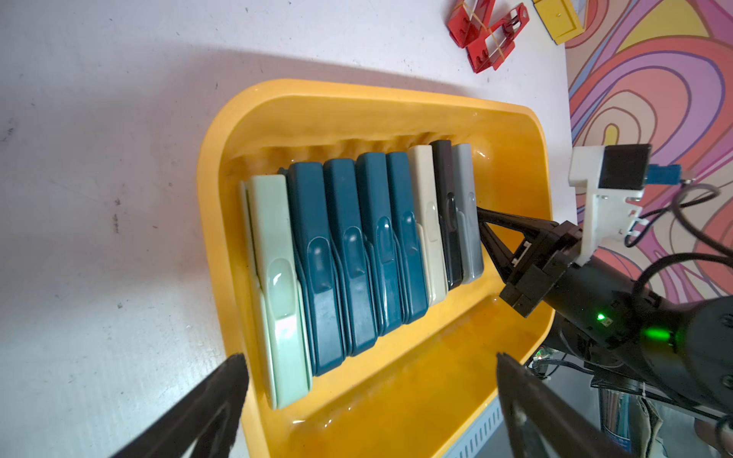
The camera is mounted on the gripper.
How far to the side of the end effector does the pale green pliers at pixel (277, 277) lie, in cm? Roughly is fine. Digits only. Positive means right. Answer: -5
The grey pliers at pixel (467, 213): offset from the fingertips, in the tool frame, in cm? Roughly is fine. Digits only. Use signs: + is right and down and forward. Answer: [10, 2, 18]
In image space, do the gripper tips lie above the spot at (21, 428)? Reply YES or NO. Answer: YES
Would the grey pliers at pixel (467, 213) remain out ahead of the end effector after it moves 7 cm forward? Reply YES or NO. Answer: YES
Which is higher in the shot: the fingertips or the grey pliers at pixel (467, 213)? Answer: the grey pliers at pixel (467, 213)
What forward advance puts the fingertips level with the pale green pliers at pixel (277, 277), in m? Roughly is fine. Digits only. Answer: 0.06
